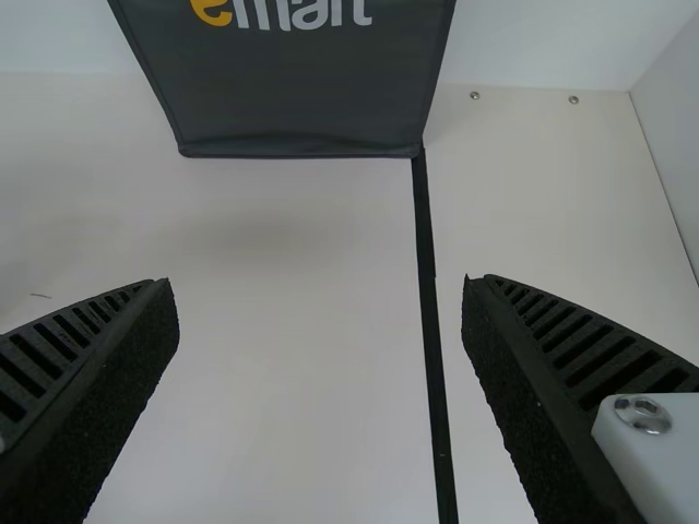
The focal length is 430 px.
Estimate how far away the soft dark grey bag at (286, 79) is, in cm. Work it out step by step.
Physical span ≈ 29.1 cm
Opposite edges: (147, 79), (437, 79)
Span in the image = 437 - 147 = 290 px
Distance from the camera = focal length * physical span / span in the image = 430 * 29.1 / 290 = 43.1 cm
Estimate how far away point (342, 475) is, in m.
0.385
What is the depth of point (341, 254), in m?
0.479
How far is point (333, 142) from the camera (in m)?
0.510
